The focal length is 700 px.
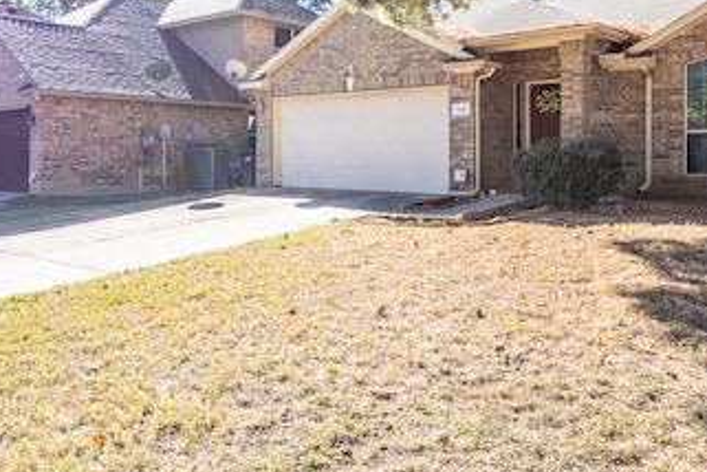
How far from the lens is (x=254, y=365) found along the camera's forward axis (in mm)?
4448

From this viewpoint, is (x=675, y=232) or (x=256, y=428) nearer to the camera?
(x=256, y=428)

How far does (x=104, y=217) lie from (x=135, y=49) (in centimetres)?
937

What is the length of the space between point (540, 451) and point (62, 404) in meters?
2.63

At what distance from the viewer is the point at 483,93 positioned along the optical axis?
1322 centimetres

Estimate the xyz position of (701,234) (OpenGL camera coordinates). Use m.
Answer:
(3.83, 0.03, -7.94)

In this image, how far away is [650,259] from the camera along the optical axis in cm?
673

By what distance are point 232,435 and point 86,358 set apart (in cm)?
170

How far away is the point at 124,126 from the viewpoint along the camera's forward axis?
17.9 metres

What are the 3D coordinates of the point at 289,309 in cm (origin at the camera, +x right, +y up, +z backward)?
(-52, -58, -558)

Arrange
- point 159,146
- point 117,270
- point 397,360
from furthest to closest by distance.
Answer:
point 159,146 → point 117,270 → point 397,360

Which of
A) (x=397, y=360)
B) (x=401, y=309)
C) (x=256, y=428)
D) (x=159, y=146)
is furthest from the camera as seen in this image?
(x=159, y=146)

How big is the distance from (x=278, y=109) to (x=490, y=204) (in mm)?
6456

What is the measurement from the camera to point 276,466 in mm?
3253

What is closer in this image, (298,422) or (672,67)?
(298,422)

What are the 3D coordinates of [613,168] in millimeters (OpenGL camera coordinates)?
(3958, 1050, -10878)

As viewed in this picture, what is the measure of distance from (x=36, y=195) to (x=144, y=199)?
3.37 meters

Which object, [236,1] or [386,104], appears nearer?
[386,104]

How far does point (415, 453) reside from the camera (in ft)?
10.9

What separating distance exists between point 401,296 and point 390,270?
3.09 feet

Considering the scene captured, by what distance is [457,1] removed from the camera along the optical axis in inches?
390

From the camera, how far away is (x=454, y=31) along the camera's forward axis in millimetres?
13558

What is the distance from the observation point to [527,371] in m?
4.18
